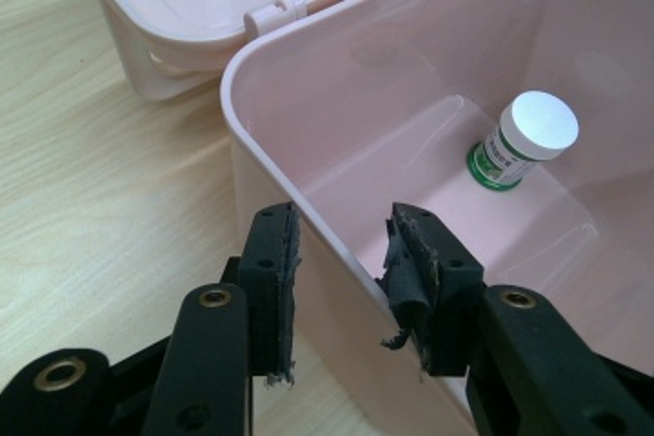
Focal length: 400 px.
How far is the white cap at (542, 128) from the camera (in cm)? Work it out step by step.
Real span ~ 3.9 cm
Opposite edges: (514, 99), (564, 150)
Apparent span = sqrt((564 - 514)**2 + (150 - 99)**2) = 71 px
Distance from the camera = focal length * real span / apparent span = 400 * 3.9 / 71 = 22.0 cm
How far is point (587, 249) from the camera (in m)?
0.256
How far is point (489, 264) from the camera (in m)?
0.244
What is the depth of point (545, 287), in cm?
24.3
